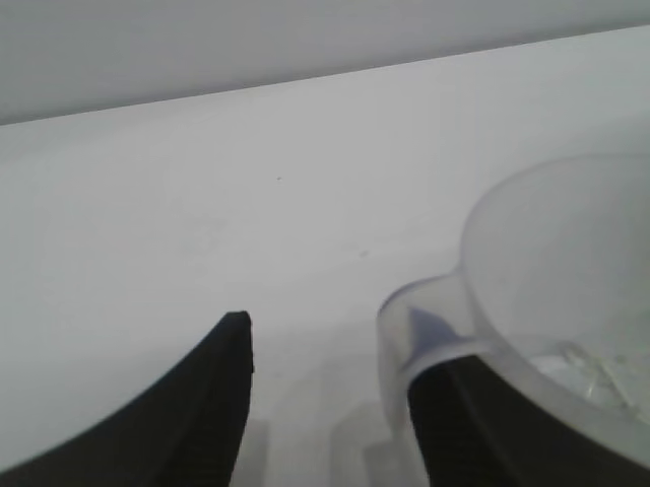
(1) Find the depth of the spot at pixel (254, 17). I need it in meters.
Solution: 0.342m.
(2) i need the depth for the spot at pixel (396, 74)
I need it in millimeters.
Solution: 359mm.
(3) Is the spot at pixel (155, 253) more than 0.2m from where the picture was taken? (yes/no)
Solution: Yes.
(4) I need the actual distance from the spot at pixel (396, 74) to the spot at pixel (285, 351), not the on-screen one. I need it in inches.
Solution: 9.2in.
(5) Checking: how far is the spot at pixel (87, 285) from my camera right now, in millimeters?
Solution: 229mm.
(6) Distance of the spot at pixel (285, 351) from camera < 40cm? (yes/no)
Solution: Yes.
